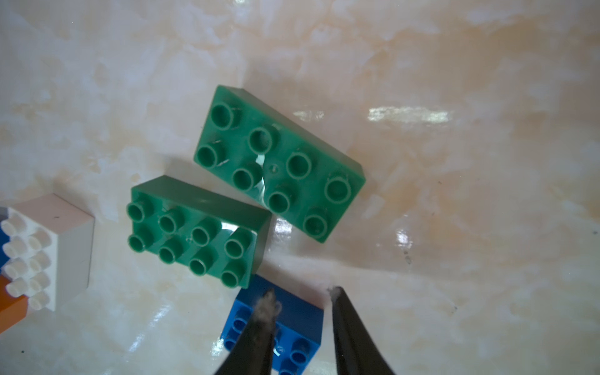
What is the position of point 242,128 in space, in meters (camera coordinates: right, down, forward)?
(-0.021, -0.020, 0.079)

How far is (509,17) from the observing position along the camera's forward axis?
0.072 metres

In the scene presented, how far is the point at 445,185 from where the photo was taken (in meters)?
0.091

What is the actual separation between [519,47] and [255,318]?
131 millimetres

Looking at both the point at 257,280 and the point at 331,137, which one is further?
the point at 257,280

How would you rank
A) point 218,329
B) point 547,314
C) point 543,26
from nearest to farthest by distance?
1. point 543,26
2. point 547,314
3. point 218,329

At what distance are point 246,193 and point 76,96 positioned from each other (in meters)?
0.110

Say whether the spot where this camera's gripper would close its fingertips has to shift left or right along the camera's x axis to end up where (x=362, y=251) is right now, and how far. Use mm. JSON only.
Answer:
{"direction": "right", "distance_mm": 32}

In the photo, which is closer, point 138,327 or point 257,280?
point 257,280

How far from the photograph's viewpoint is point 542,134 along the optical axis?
79 mm

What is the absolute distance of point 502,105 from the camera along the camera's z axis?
0.260ft

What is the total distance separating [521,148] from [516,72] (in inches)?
1.05

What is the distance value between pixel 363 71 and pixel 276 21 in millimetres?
40

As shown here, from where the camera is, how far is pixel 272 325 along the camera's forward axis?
3.57 inches

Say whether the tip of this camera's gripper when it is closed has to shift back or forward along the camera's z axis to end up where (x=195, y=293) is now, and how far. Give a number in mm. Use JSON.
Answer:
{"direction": "forward", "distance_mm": 41}

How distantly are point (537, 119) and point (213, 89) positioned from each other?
0.131m

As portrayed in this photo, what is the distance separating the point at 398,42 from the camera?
0.080 m

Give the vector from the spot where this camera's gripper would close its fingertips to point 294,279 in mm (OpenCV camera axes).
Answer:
(-3, -1, 23)

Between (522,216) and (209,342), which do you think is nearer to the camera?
(522,216)

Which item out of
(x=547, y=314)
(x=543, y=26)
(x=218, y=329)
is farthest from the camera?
(x=218, y=329)

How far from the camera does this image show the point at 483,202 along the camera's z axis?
9.0cm

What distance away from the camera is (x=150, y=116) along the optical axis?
107 mm

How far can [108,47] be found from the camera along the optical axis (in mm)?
101

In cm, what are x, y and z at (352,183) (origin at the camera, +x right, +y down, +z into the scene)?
(2.0, 0.0, 7.8)

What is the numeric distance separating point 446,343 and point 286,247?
0.098 meters

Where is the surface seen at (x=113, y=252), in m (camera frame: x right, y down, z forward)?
(-0.123, 0.042, 0.139)

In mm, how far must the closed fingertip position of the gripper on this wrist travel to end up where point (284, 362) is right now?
40
